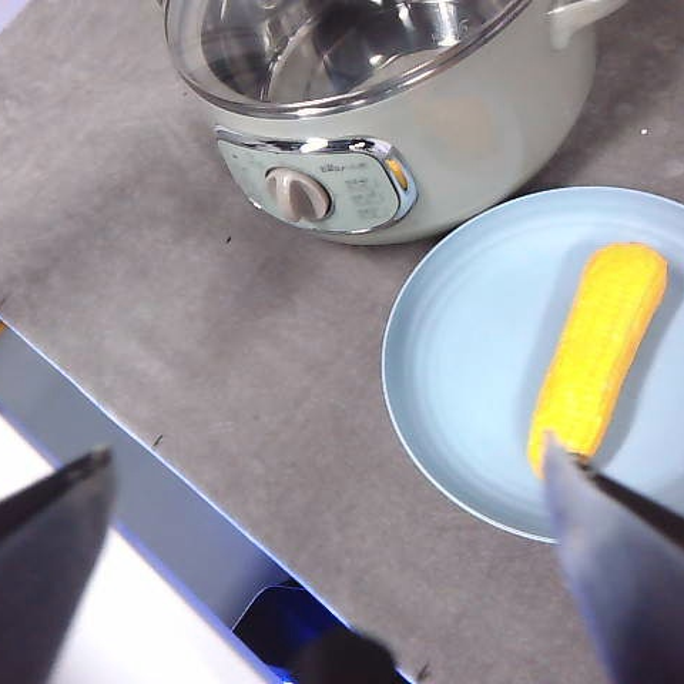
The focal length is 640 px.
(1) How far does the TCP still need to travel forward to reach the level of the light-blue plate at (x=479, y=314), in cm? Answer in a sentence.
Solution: Depth-wise, along the approach, the light-blue plate at (x=479, y=314) lies in front of the fingers by 24.5 centimeters.
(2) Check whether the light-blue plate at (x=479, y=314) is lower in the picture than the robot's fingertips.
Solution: No.
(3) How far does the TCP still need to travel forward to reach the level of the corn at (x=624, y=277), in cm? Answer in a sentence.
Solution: Depth-wise, along the approach, the corn at (x=624, y=277) lies in front of the fingers by 19.7 centimeters.
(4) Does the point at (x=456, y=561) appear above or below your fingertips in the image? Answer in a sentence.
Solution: In the image, the point at (x=456, y=561) is below the fingertips.
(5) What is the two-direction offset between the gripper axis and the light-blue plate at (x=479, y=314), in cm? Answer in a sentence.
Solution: Aligning the claw with the light-blue plate at (x=479, y=314) in the gripper's frame takes 8.7 centimeters right and 5.1 centimeters down.
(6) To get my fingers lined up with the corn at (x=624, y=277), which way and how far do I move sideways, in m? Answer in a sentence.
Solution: I need to move sideways to line up with the corn at (x=624, y=277), and the move is 0.146 meters right.
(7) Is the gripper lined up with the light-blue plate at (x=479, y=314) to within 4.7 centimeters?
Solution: No.
